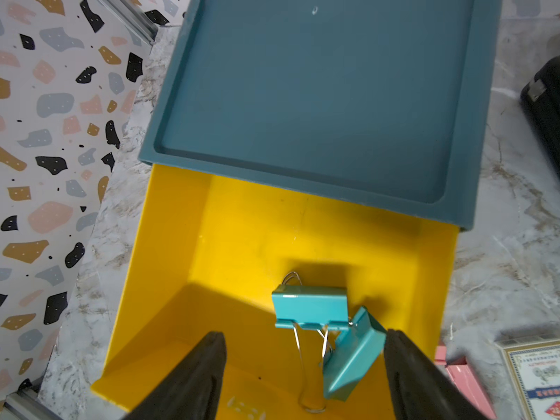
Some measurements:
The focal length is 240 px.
**Question:** how far forward along the gripper's axis is the tilted teal clip relative to the finger tips
(in cm) Return JSON.
**Answer:** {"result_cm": 2.7}

**Question:** how far forward along the gripper's axis is the teal drawer chest relative to the finger tips
(in cm) Return JSON.
**Answer:** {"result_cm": 7.7}

**Question:** how far left-right is the tilted teal clip relative to the hand
(in cm) Return JSON. Positive means right.
**Answer:** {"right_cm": 2.8}

**Question:** Give the lateral move that would center the gripper on the teal drawer chest. (in cm) Return JSON. Positive means right.
**Answer:** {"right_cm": 0.3}

